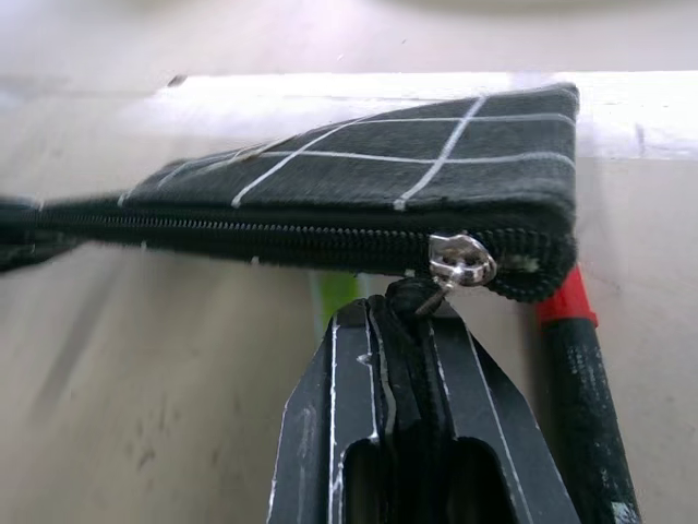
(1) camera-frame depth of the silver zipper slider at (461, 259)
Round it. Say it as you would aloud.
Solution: Seven centimetres
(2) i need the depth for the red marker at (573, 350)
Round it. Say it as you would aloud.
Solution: Twelve centimetres
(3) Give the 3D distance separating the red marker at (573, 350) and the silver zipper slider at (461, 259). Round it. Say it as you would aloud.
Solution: Seven centimetres
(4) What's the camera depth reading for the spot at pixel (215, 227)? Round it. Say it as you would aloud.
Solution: Nine centimetres
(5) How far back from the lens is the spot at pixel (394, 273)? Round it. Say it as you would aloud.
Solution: Seven centimetres
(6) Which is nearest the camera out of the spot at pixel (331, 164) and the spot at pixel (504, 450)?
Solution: The spot at pixel (504, 450)
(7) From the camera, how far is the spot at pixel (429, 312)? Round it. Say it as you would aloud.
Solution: Eight centimetres
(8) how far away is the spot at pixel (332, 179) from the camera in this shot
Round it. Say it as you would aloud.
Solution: Nine centimetres
